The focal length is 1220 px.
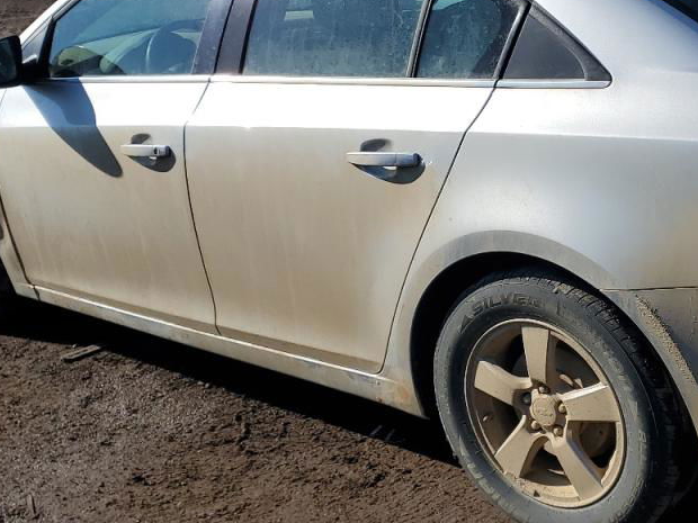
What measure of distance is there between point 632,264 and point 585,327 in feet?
0.72

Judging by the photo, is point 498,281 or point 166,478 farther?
point 166,478

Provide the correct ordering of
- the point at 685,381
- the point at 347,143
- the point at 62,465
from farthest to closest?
the point at 62,465
the point at 347,143
the point at 685,381

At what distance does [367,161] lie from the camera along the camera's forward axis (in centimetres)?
329

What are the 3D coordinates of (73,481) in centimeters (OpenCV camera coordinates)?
(-84, 68, 397)

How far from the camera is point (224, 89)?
12.5 feet

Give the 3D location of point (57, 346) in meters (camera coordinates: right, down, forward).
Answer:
(-1.15, 0.34, 5.10)

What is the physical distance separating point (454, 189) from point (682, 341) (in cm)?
72

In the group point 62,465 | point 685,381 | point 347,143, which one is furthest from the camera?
point 62,465

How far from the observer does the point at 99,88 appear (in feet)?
14.0

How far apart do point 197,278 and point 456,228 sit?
1173 mm

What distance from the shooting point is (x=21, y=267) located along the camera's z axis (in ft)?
15.7

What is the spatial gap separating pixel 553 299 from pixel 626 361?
0.75ft

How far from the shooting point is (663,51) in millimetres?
2823

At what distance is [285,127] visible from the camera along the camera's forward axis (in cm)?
353

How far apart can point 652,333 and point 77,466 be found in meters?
2.09

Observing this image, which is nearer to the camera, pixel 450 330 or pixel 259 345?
pixel 450 330

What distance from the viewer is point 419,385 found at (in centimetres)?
343

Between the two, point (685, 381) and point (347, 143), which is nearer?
point (685, 381)

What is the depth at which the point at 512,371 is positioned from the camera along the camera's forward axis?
125 inches

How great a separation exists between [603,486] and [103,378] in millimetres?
2315

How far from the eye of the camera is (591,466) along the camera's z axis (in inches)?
120

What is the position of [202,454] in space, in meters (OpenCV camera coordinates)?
(-0.46, 0.62, 4.04)
